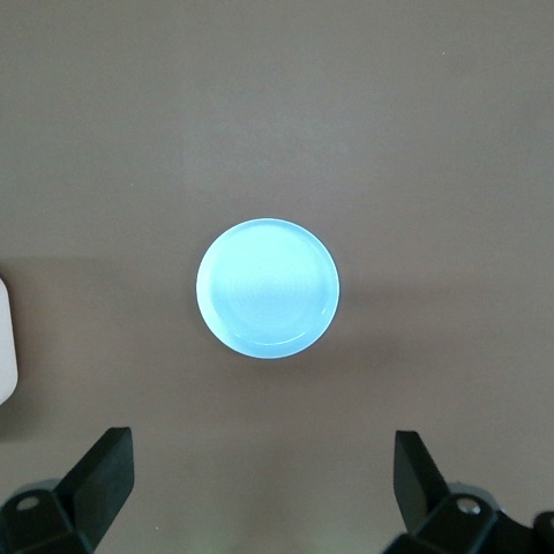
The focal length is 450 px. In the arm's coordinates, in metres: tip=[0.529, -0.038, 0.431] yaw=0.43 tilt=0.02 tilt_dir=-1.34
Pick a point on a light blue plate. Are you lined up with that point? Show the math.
Light blue plate: pixel (267, 277)
Where the gripper would land: (287, 280)
Offset right in the picture ≈ -0.027 m
Offset up in the picture ≈ 0.004 m
Picture right, in the arm's axes = (cos(yaw), sin(yaw)) = (cos(0.43), sin(0.43)) = (0.909, 0.417)
Picture up, in the arm's axes = (-sin(yaw), cos(yaw)) = (-0.417, 0.909)
Move = offset right × picture right + offset up × picture up = -0.027 × (0.909, 0.417) + 0.004 × (-0.417, 0.909) = (-0.026, -0.008) m
Target = tip + move = (0.529, -0.038) + (-0.026, -0.008) = (0.503, -0.046) m
Distance to move = √((-0.026)² + (-0.008)²) = 0.027 m
Lined up (within 0.02 m)? 0.027 ≥ 0.02, so no
